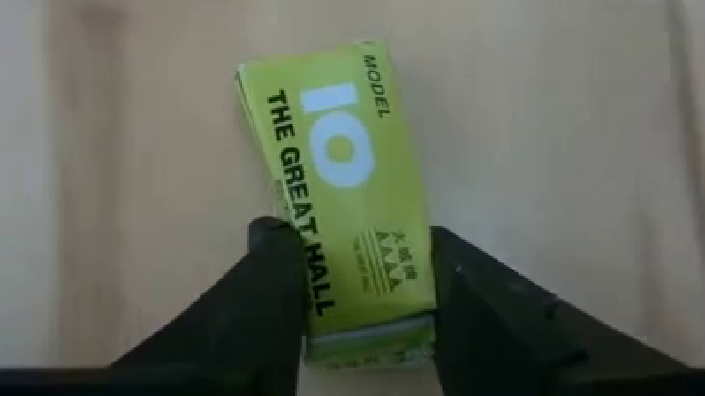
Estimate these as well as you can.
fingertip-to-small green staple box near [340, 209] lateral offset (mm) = 5 to the left
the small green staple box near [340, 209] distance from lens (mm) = 99
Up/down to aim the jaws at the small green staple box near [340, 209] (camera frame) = up
